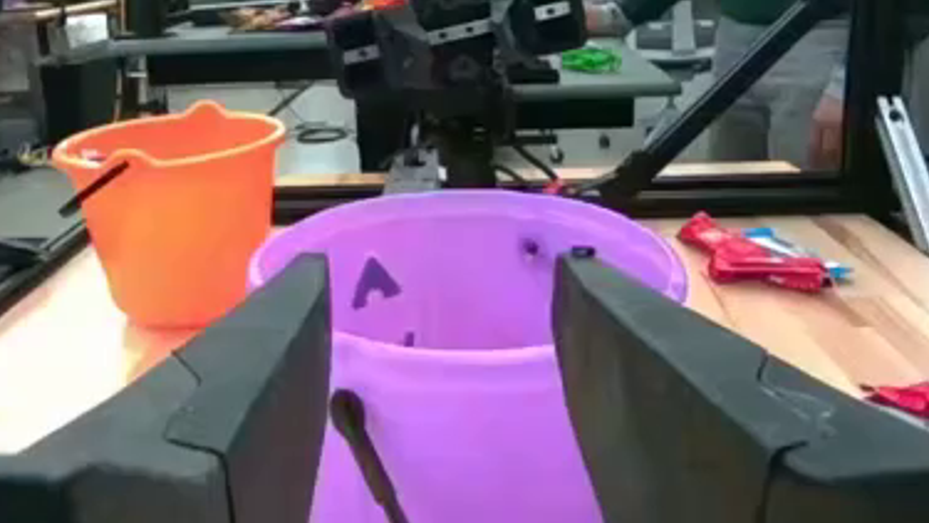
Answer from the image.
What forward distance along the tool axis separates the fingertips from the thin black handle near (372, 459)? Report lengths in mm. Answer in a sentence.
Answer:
Counting only the direction the gripper points, the thin black handle near (372, 459) is ahead of the jaw tips by 115 mm.
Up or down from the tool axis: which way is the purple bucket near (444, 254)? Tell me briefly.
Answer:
It's down.
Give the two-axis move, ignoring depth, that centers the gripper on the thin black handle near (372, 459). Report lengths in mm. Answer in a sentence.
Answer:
In the wrist camera view, aligning the jaws with the thin black handle near (372, 459) takes a move of 10 mm left and 131 mm down.
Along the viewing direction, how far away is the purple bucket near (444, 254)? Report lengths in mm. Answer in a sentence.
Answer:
The purple bucket has a depth from the camera of 418 mm.
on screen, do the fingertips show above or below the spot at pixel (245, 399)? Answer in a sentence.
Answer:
In the photo, the fingertips are above the spot at pixel (245, 399).
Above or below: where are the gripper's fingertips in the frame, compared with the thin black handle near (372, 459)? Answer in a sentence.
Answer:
The gripper's fingertips appear above the thin black handle near (372, 459) in the frame.
